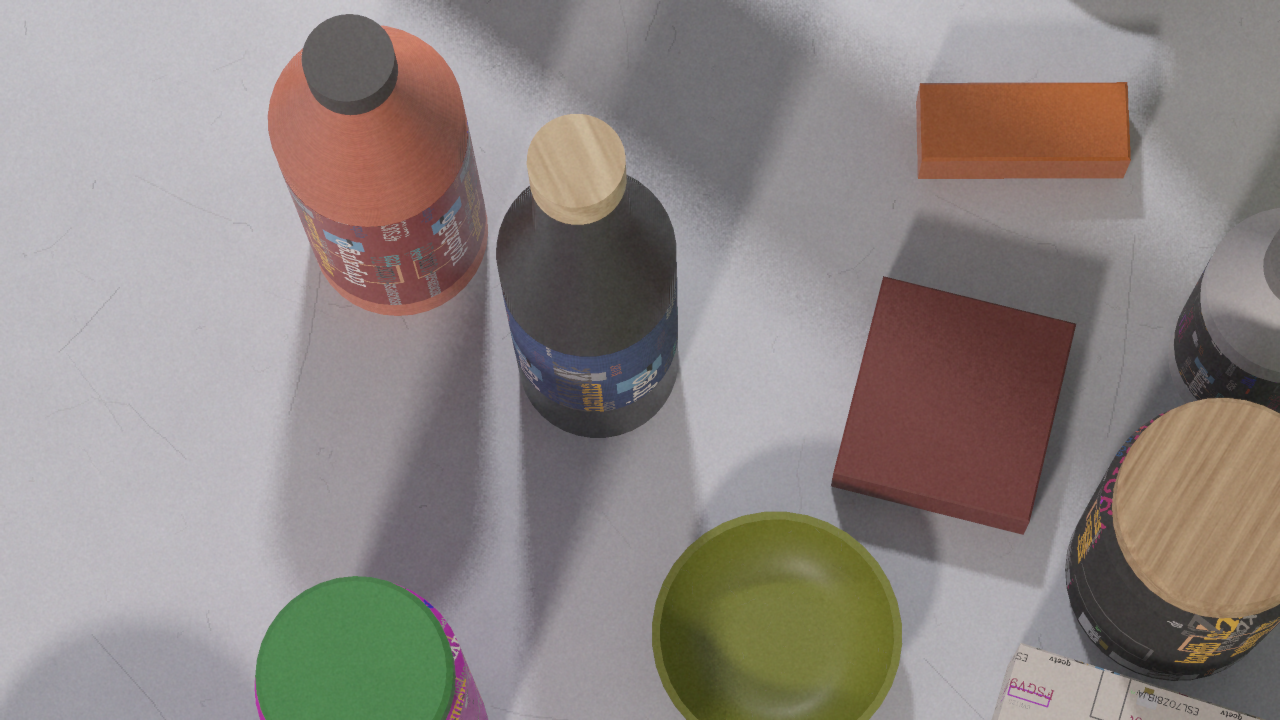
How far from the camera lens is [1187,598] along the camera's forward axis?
1.010 meters

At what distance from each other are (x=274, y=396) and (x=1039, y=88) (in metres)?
0.309

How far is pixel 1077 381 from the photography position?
1.160 metres

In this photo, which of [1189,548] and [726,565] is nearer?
[1189,548]

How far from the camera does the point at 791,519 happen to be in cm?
112.2

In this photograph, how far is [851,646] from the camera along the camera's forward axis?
1129 mm

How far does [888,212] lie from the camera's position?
3.866ft

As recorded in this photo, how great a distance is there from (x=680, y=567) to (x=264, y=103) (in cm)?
24.7

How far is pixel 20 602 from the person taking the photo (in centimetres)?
114.4

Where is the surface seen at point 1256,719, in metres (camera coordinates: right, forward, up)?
(0.213, 1.077, -0.124)

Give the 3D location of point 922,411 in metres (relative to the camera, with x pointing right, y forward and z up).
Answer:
(0.103, 1.134, -0.019)

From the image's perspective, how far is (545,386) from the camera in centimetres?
110.4

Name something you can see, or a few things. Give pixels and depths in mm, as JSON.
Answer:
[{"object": "bottle", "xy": [380, 165], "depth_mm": 1033}, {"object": "block", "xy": [1023, 130], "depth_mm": 1162}]

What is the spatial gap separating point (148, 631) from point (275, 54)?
22.8 centimetres

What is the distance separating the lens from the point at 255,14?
3.948 feet

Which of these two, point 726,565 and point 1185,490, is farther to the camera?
point 726,565

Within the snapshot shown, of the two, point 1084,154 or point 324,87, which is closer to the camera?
point 324,87

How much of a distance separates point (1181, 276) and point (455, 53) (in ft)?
0.949
